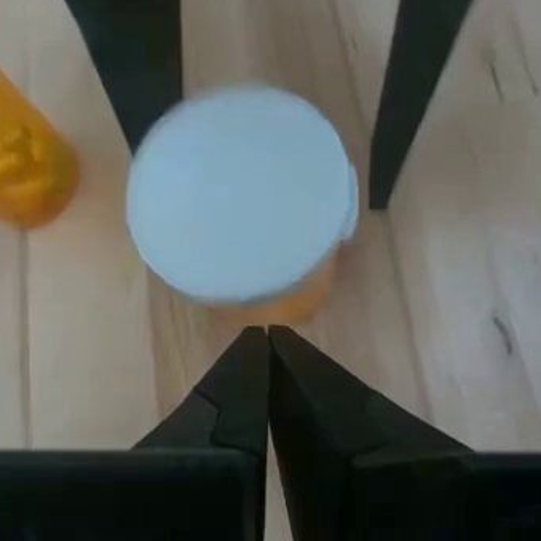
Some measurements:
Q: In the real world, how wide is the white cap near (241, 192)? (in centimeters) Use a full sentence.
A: The real-world width of the white cap near (241, 192) is close to 4.4 centimeters.
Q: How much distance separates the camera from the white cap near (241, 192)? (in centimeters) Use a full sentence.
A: The distance between the lens and the white cap near (241, 192) is 10.1 centimeters.
